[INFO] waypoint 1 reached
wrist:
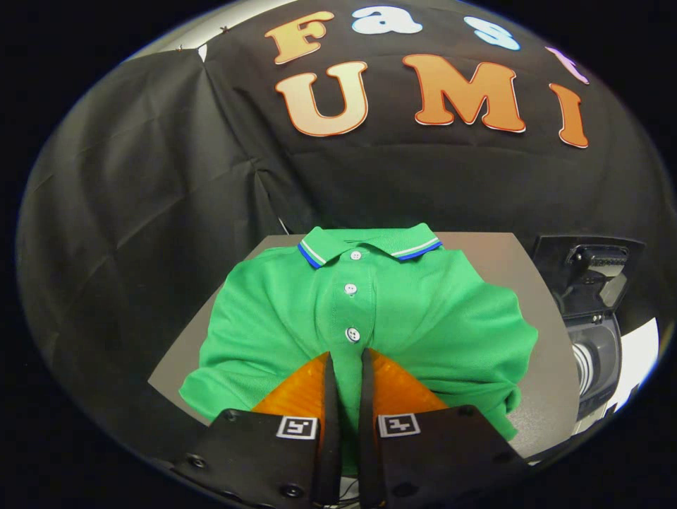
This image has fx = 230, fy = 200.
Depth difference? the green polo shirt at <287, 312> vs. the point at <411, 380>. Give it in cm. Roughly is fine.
~8 cm.
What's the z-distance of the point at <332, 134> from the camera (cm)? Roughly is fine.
~71 cm.
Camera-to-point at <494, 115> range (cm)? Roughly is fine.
~47 cm.
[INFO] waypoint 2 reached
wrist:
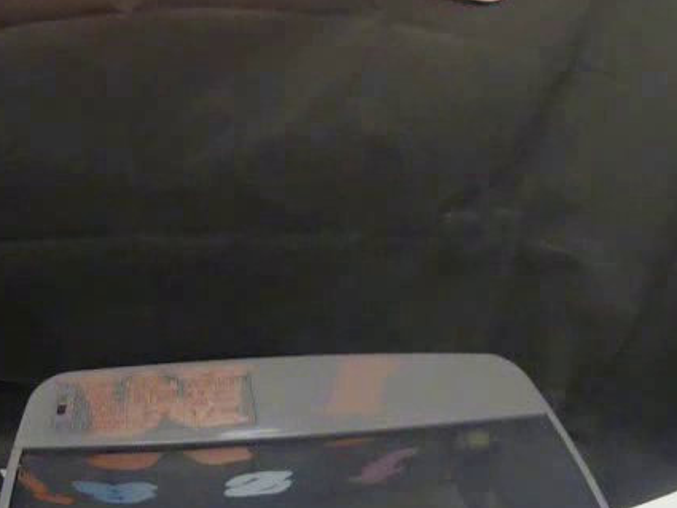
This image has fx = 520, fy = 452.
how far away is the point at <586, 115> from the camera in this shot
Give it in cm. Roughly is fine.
~78 cm.
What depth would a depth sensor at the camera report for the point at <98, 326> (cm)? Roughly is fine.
~78 cm.
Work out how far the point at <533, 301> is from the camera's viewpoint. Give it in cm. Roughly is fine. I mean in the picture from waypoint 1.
~18 cm.
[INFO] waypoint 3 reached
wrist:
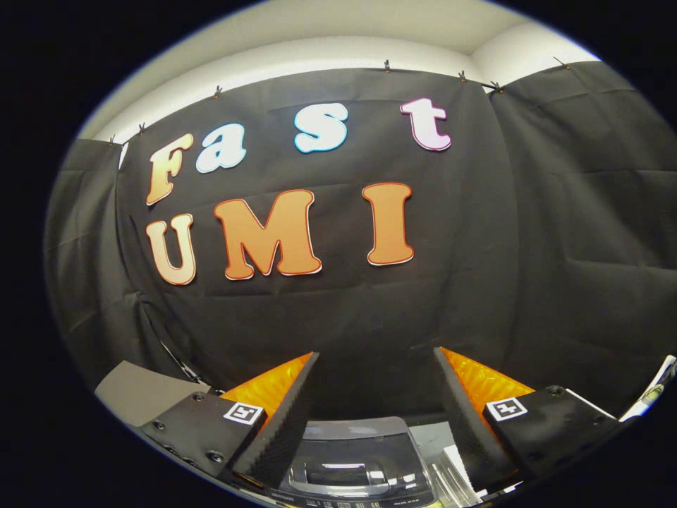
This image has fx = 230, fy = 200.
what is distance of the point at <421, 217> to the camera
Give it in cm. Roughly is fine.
~78 cm.
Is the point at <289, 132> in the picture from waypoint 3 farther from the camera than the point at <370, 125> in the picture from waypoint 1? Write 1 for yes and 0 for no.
1
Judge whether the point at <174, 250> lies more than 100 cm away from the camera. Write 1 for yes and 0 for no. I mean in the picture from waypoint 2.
0
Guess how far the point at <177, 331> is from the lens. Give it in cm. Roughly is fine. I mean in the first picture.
~66 cm.
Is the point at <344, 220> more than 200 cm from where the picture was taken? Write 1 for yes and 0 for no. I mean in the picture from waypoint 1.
0
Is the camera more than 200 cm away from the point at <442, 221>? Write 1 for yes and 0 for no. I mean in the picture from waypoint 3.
0
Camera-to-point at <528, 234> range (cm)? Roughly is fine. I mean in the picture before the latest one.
~87 cm.
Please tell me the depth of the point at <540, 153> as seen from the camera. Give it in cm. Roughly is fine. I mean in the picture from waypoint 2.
~80 cm.
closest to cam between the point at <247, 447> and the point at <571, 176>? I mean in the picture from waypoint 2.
The point at <247, 447>.
